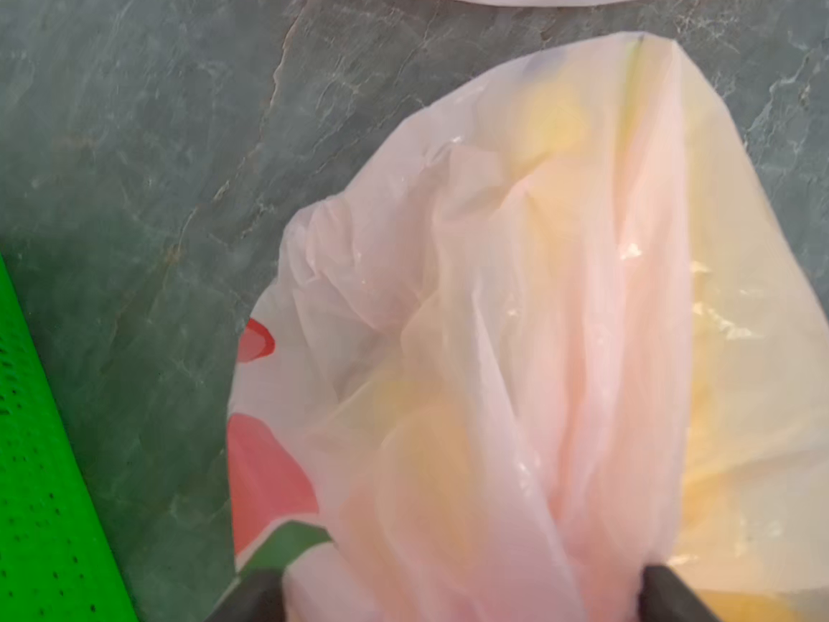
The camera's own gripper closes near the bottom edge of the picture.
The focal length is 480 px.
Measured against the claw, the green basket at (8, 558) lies left.
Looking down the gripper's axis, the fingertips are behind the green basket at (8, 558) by 7.0 centimetres.
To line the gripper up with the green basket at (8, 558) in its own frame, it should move 17.5 centimetres left and 7.7 centimetres down.
